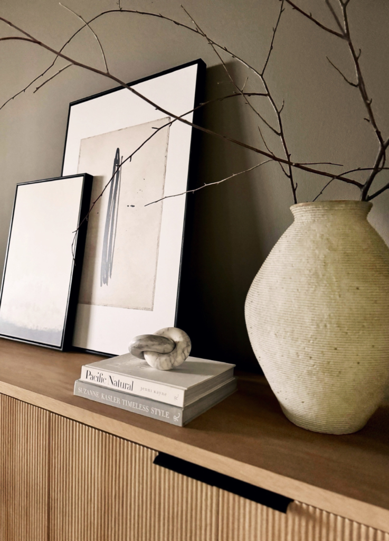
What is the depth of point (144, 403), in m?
0.648
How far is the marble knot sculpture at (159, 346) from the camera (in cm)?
70.6
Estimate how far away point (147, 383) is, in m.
0.669
